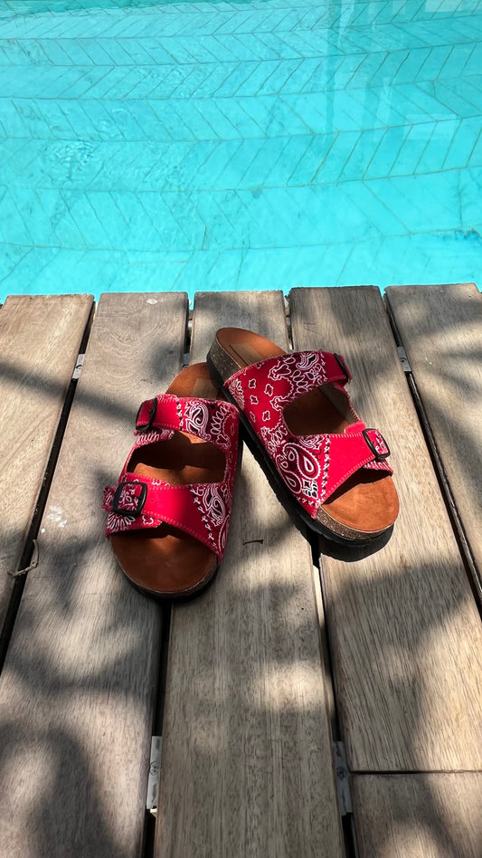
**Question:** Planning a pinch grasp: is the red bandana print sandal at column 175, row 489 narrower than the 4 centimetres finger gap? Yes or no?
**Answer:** No.

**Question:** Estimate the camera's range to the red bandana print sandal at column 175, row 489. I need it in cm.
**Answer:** Estimated at 60.7 centimetres.

